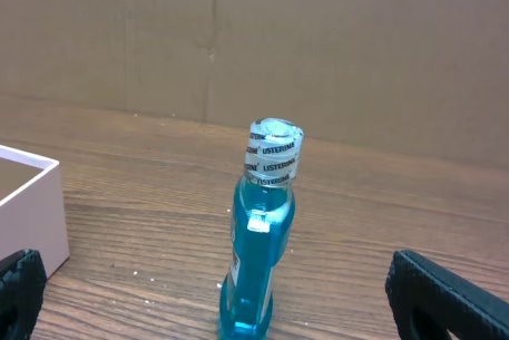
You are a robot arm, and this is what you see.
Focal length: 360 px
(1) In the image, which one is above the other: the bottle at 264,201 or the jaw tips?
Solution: the bottle at 264,201
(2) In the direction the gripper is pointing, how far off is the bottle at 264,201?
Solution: 4.0 in
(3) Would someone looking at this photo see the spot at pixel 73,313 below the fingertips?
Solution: yes
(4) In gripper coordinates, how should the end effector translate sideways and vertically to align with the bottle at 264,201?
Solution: 1.2 in to the right / 1.8 in down
